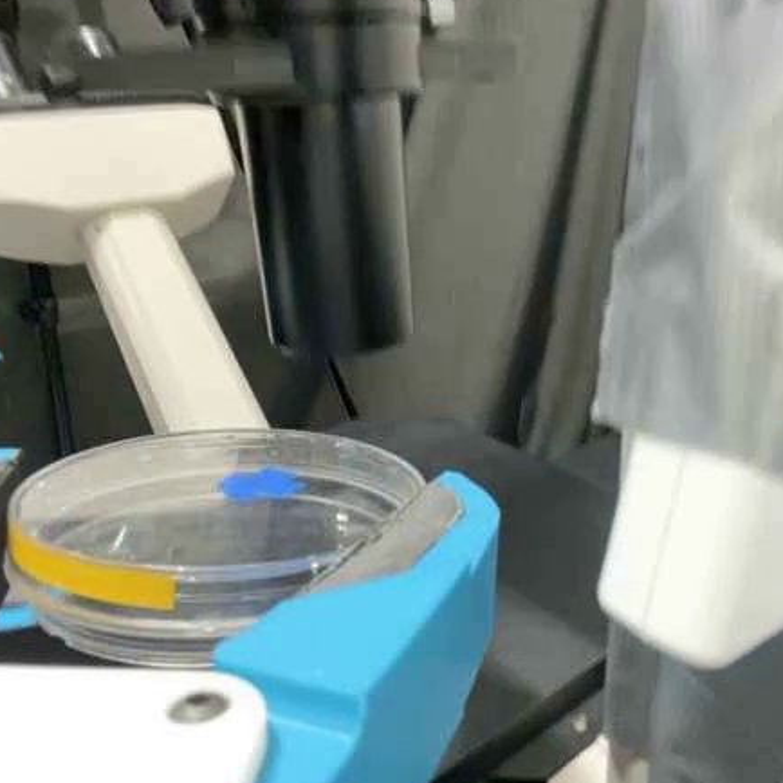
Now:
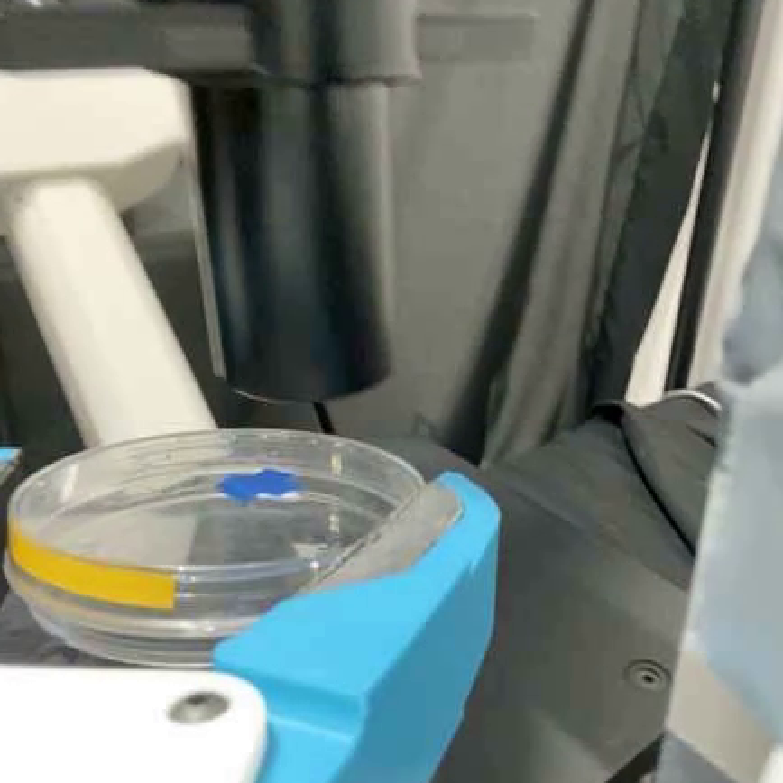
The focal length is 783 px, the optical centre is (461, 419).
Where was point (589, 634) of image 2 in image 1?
[593, 561]
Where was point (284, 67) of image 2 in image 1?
[317, 88]
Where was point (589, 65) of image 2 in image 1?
[599, 94]
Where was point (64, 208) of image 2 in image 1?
[133, 236]
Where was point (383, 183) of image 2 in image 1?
[399, 179]
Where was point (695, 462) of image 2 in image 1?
hidden
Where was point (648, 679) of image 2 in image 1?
hidden
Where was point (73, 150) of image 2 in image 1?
[139, 186]
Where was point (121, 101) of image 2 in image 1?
[179, 143]
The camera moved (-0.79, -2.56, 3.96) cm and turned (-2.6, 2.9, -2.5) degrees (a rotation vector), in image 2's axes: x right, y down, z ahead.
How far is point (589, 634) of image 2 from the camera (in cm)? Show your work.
Match in image 1: (593, 561)
Lens distortion: small
Without the rotation = (593, 561) rotated by (2.6, -2.9, 2.5) degrees = (546, 528)
Shift in y = 528 - 634 = -106 px
Pixels from centre = 528 - 419 = 109 px
Depth = (focal length * move down - pixels from centre * move ahead) / shift = (783 * (-2.56) - 109 * 3.96) / (-106) = (-2004.48 - 431.64) / (-106) = -2436.12 / (-106) = 23.0 cm
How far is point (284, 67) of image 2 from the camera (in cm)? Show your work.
Match in image 1: (317, 88)
Lens distortion: small
Without the rotation = (317, 88) rotated by (2.6, -2.9, 2.5) degrees = (288, 34)
Shift in y = 34 - 67 = -33 px
Pixels from centre = 34 - 419 = -385 px
Depth = (focal length * move down - pixels from centre * move ahead) / shift = (783 * (-2.56) - (-385) * 3.96) / (-33) = (-2004.48 - (-1524.6)) / (-33) = -479.88 / (-33) = 14.5 cm
